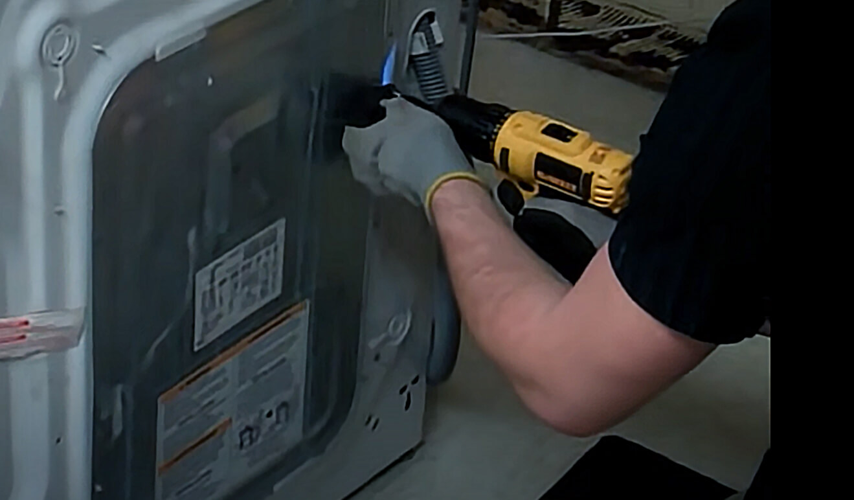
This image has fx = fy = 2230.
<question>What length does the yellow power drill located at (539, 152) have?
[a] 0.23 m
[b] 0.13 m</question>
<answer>a</answer>
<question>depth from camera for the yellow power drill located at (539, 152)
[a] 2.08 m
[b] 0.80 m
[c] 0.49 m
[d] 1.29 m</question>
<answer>a</answer>
